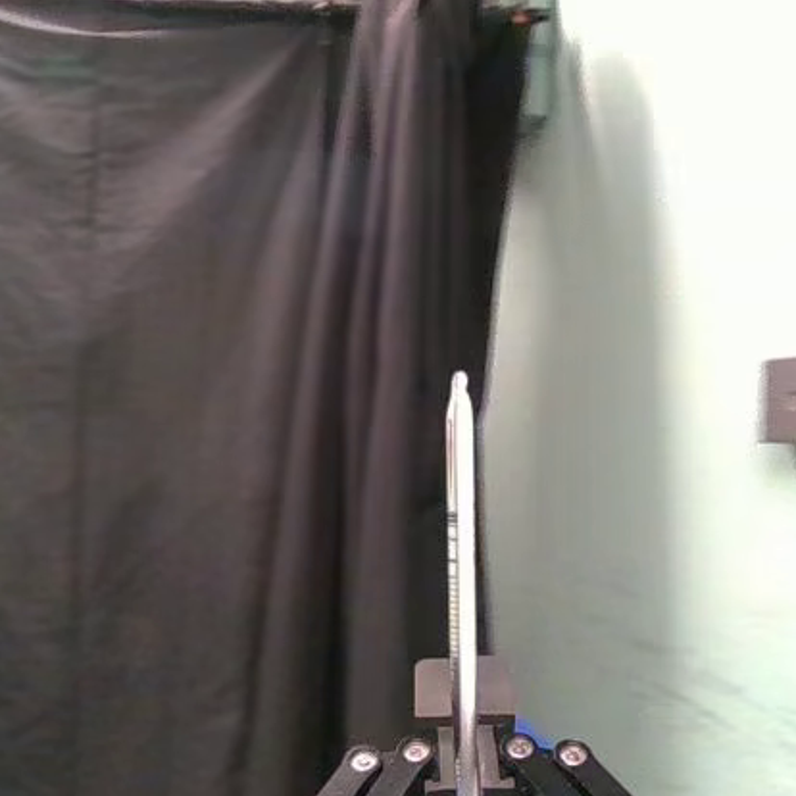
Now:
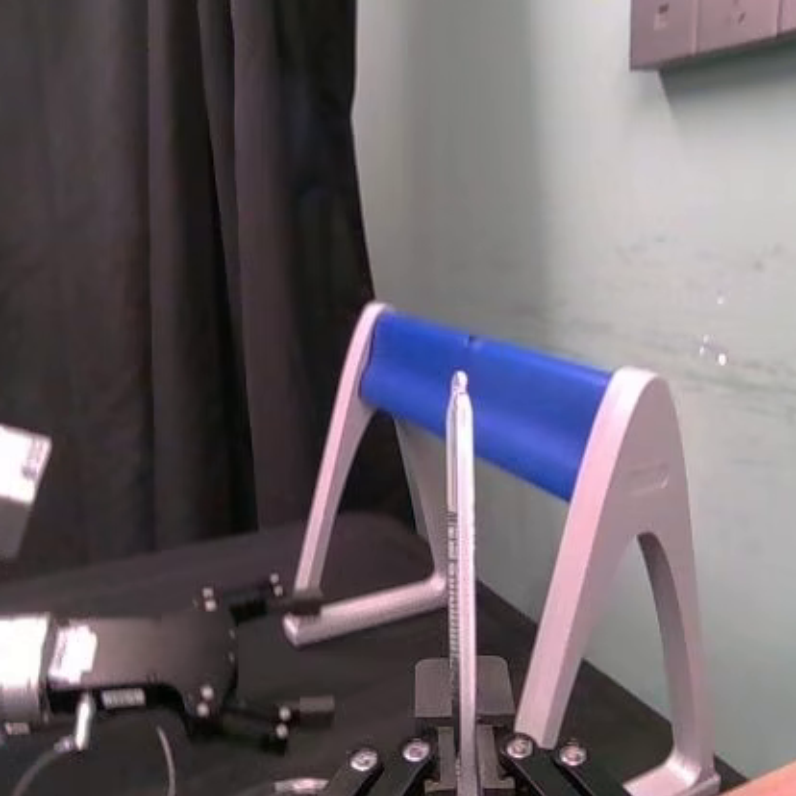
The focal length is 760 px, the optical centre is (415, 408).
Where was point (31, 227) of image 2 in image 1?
[173, 507]
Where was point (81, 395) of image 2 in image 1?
[188, 674]
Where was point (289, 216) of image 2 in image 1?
[412, 534]
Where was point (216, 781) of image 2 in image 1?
out of view
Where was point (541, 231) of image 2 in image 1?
[666, 569]
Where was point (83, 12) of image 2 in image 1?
[251, 328]
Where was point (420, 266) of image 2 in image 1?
[536, 571]
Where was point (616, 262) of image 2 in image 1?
[748, 622]
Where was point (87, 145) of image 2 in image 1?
[235, 439]
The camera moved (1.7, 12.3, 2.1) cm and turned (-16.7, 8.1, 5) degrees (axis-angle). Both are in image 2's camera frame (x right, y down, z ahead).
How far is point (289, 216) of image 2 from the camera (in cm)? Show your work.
Match in image 1: (412, 534)
Lens distortion: small
Corrected for the turn = (412, 534) rotated by (16.7, -8.1, -5) degrees = (305, 315)
Parallax in y = 315 − 216 = 99 px
Pixels from centre = 315 − 408 = -93 px
Depth = (focal length × move down − pixels from centre × move ahead) ÷ parallax = (760 × 12.3 − (-93) × 2.1) ÷ 99 = (9348 − (-195.3)) ÷ 99 = 9543.3 ÷ 99 = 96.4 cm
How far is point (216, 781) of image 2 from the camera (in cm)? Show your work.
Match in image 1: out of view, so can't triangulate
Estimated depth ≈ 47.1 cm
